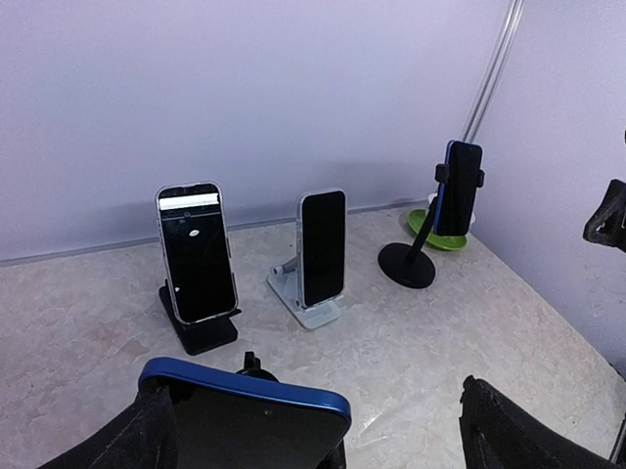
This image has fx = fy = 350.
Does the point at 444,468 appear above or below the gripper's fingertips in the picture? below
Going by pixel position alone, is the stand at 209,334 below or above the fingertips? above
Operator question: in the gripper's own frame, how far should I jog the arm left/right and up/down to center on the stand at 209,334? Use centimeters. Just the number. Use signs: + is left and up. (12.8, -19.8)
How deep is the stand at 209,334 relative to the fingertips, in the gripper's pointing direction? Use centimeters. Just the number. 24.4
